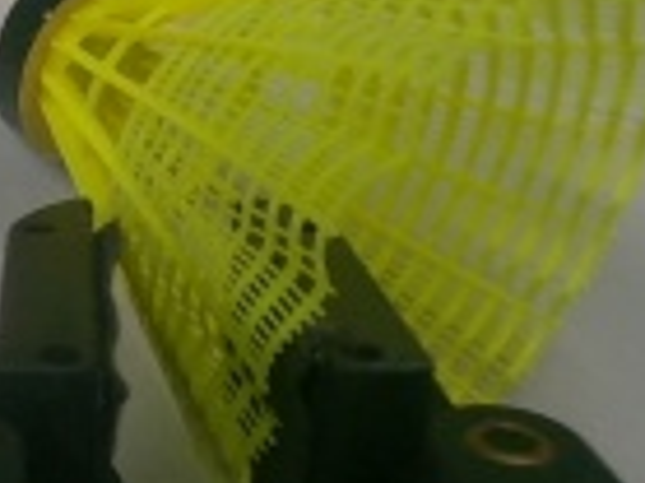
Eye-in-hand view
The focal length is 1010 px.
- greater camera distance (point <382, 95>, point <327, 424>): point <382, 95>
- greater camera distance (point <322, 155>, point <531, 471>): point <322, 155>
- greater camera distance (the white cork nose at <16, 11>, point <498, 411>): white cork nose at <16, 11>
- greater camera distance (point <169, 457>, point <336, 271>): point <169, 457>
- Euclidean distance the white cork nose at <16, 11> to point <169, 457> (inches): 2.2
